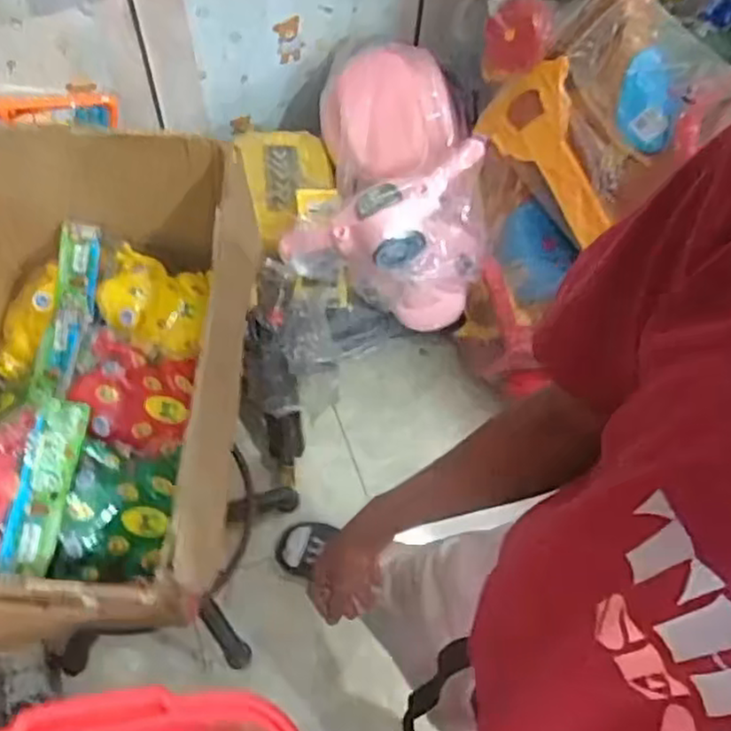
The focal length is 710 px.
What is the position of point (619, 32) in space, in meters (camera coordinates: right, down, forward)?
(0.434, -0.575, 1.230)

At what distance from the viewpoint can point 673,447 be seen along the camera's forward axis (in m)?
0.25

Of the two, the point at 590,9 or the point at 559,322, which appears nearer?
the point at 559,322

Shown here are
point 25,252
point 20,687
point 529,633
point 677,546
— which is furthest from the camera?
point 20,687

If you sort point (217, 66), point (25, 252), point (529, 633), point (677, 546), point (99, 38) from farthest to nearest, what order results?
point (217, 66) → point (99, 38) → point (25, 252) → point (529, 633) → point (677, 546)

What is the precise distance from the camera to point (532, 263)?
1.43 meters

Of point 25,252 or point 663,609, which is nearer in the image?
point 663,609

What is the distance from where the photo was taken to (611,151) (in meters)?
1.27

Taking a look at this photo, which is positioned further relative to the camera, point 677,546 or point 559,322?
point 559,322

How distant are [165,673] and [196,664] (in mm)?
58

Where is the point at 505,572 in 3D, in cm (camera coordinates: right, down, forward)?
(7.7, 11.6, 40.5)

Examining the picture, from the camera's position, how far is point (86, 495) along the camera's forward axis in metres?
0.69

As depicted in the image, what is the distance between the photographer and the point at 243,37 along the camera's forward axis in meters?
1.40

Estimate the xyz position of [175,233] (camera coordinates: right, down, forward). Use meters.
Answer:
(-0.235, -0.163, 0.851)

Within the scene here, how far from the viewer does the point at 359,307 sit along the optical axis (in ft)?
4.43

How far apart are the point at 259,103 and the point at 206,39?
0.20m

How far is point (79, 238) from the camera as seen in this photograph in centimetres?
82.7

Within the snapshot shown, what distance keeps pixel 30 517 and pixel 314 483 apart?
2.603 feet

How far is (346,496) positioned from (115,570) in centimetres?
76.0

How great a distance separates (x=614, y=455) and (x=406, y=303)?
39.35 inches

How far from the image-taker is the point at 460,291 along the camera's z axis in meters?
1.29

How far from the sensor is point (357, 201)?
43.30 inches

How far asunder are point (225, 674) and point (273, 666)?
3.61 inches
